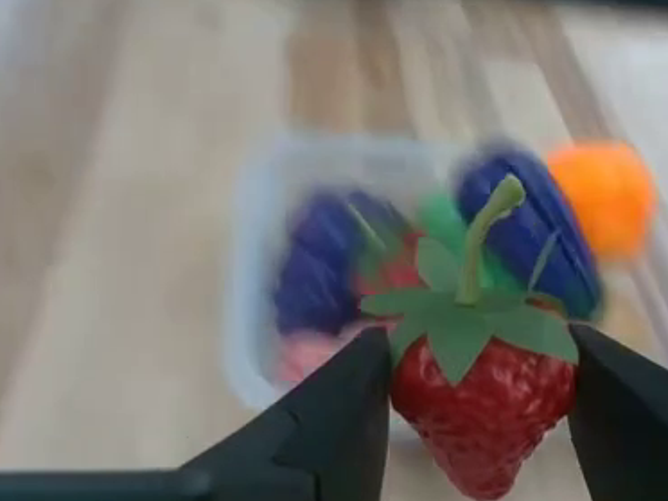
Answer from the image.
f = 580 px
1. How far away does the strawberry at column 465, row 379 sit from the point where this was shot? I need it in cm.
8.4cm
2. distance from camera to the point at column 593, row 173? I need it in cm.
20.6cm
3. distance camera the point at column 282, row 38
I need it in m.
0.383m
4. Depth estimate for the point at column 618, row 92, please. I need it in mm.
390mm
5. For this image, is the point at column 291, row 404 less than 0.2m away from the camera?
Yes
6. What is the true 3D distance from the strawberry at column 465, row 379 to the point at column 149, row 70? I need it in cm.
31.1cm
